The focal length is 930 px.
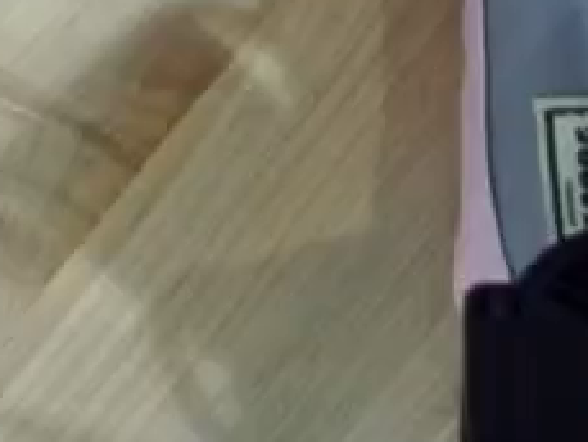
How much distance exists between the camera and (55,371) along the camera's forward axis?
0.841 ft

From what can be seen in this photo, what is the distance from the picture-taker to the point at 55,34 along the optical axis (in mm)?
232

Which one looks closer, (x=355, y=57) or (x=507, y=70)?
(x=507, y=70)

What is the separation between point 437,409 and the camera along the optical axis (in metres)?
0.27

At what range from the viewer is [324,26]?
238 mm

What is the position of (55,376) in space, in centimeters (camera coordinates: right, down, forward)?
(-6.0, 4.0, 25.7)

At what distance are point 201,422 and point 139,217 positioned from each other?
61mm

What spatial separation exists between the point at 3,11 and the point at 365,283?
0.11 meters

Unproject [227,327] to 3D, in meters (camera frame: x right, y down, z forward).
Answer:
(-0.017, 0.028, 0.258)

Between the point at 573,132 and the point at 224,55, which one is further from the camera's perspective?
the point at 224,55

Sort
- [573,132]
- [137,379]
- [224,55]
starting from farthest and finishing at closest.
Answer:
[137,379], [224,55], [573,132]

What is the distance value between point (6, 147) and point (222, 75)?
5.4 centimetres

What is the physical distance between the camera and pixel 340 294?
0.851 ft

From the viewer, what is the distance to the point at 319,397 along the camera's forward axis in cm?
26.8

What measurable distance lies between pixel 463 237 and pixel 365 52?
58mm

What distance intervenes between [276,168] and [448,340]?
2.81 inches

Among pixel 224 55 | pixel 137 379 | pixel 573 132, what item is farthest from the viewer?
pixel 137 379

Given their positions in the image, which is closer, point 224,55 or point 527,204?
point 527,204

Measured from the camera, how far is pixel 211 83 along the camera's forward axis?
0.785 feet

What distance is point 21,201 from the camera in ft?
0.80

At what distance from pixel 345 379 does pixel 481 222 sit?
0.06m

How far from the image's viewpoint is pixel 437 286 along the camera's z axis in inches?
10.32

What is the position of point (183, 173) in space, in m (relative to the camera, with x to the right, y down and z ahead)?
(-0.027, -0.012, 0.245)
